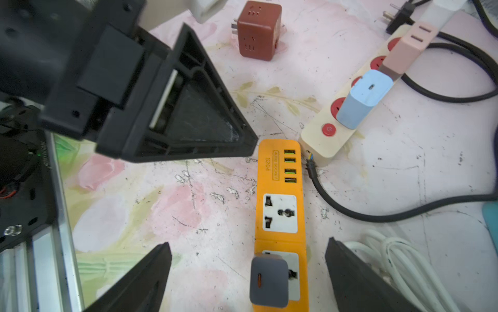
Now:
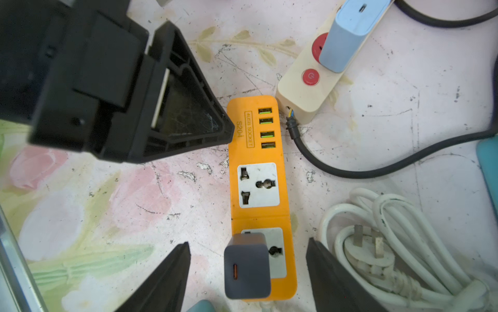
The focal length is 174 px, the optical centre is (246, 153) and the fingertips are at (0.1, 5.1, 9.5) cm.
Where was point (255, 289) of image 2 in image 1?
[275, 299]
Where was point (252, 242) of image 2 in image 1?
[274, 258]
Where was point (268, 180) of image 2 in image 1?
[288, 209]
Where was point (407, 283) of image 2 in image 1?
out of view
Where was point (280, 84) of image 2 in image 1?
[303, 132]
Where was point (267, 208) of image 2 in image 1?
[286, 234]
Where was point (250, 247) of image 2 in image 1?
[273, 261]
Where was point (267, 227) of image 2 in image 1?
[285, 251]
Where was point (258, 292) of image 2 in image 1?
[277, 302]
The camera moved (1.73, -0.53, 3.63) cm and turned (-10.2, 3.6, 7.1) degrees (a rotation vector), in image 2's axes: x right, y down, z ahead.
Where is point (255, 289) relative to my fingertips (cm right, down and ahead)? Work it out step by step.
Match in image 1: (275, 299)
Lens distortion: small
Without the rotation = (275, 299) rotated by (10.2, -3.6, -7.1) degrees = (275, 248)
Disparity in y = 248 - 289 = -41 px
Pixels from centre = 248 - 153 = 95 px
Depth = (focal length * move down - pixels from centre * move ahead) / disparity = (174 * (-0.53) - 95 * 3.63) / (-41) = (-92.22 - 344.85) / (-41) = -437.07 / (-41) = 10.7 cm
Right of the camera ~ 0.5 cm
Down from the camera ~ 7.8 cm
From the fingertips = (right, down, depth) - fingertips = (0.5, 7.8, 10.7) - (0.1, 5.1, 9.5) = (0.4, 2.7, 1.2) cm
If I closed now, would that point be between the fingertips? no
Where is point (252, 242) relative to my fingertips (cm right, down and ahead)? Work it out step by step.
Match in image 1: (274, 258)
Lens distortion: small, but non-square pixels can throw off triangulation
Depth by eye ~ 11.3 cm
Right of the camera ~ 0.4 cm
Down from the camera ~ 5.4 cm
From the fingertips = (right, down, depth) - fingertips = (0.4, 5.4, 11.3) - (0.1, 5.1, 9.5) = (0.3, 0.3, 1.8) cm
If I closed now, would that point be between the fingertips? maybe
